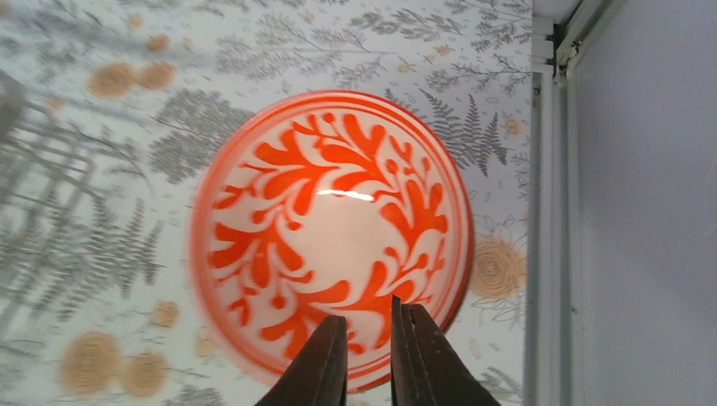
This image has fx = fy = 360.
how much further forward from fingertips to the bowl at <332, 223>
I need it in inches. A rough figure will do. 3 inches along the approach axis.
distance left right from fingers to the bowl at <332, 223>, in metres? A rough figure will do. Should be 0.02 metres to the left.
